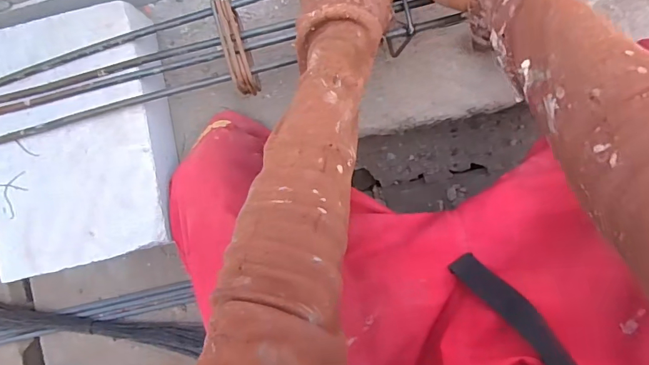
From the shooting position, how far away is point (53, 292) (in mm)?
731

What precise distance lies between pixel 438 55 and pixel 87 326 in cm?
66.6

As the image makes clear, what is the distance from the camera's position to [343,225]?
0.323m

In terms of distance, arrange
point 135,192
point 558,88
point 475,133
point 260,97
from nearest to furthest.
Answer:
point 558,88
point 135,192
point 260,97
point 475,133

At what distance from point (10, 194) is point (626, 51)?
21.70 inches

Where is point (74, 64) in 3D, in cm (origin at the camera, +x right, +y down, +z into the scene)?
(-26.3, -12.4, 44.1)

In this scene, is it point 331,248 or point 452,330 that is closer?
point 331,248

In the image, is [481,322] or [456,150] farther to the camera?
[456,150]

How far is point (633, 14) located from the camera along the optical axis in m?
0.489

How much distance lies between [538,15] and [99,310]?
72.8 cm

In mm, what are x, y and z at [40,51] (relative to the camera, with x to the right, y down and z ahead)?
(-305, -141, 447)

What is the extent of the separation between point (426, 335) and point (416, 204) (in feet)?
0.984

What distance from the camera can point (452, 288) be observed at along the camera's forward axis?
0.426 m

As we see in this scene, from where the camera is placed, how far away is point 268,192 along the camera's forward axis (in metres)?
0.310

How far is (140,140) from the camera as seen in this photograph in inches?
17.43

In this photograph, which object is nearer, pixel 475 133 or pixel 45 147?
pixel 45 147

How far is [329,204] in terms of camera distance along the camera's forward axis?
1.041 ft

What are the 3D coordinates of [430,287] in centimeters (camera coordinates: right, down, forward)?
(9.4, 9.4, 41.5)

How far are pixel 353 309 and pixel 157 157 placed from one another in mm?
251

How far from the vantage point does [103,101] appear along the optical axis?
0.446 meters

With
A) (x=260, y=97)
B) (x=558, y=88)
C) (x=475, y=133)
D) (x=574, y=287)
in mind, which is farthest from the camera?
(x=475, y=133)

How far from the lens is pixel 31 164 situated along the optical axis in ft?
1.482

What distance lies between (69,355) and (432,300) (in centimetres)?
65.4
